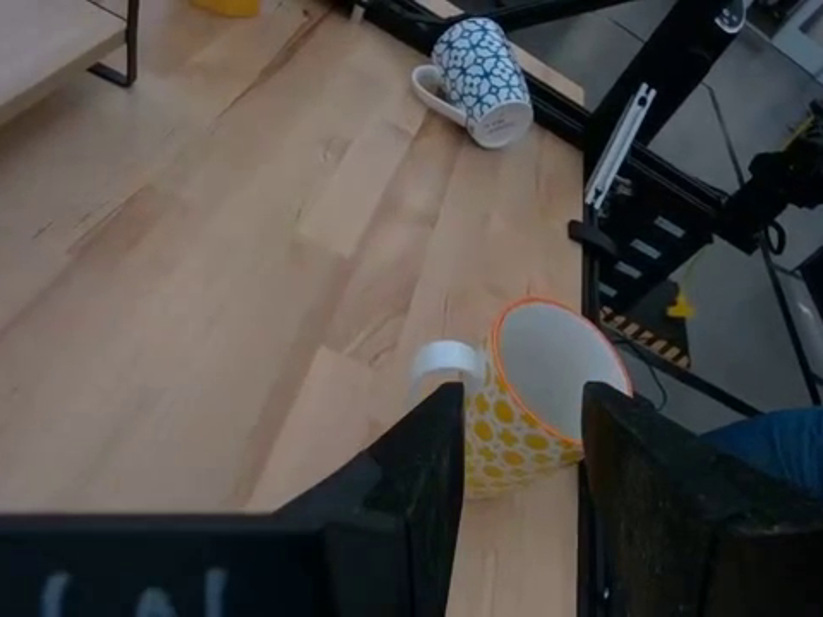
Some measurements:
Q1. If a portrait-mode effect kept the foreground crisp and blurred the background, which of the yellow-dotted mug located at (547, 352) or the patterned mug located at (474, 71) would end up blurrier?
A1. The patterned mug.

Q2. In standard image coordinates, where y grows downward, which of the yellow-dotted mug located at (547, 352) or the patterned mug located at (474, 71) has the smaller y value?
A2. The patterned mug.

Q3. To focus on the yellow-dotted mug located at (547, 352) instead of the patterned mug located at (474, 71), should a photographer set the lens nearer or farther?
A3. Nearer.

